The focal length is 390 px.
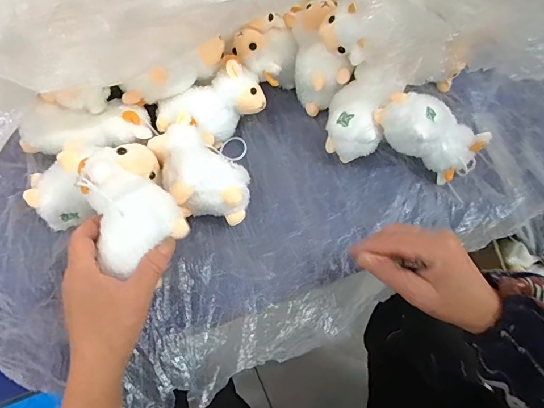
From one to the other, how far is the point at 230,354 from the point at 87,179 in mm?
191

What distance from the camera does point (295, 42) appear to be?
1.484ft

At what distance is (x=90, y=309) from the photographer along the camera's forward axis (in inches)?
11.49

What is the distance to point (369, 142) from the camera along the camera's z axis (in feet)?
1.364

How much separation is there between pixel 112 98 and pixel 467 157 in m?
0.388

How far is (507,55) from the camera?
351mm

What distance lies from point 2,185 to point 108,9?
0.782 feet

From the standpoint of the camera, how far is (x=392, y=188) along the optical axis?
44.1 centimetres

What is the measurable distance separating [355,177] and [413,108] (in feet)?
0.322

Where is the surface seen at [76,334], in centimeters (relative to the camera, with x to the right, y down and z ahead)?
(-14.6, 9.8, 29.0)

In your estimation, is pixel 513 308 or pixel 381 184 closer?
pixel 513 308

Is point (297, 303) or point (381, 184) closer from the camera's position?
point (297, 303)

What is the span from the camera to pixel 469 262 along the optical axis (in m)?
0.312

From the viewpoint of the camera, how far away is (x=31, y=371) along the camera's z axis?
299 mm

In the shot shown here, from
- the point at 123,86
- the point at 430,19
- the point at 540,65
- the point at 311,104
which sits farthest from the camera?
the point at 311,104

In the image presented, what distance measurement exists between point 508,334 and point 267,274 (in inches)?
8.09

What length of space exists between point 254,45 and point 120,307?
0.299 m

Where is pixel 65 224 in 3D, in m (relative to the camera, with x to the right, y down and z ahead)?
(-0.209, 0.021, 0.394)

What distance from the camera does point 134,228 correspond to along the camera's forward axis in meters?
0.317

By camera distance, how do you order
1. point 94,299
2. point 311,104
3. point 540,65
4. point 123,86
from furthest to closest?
point 311,104 → point 123,86 → point 540,65 → point 94,299

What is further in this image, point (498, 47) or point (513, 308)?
point (498, 47)

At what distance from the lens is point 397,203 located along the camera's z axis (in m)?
0.431

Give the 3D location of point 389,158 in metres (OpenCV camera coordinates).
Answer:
(0.140, -0.054, 0.461)
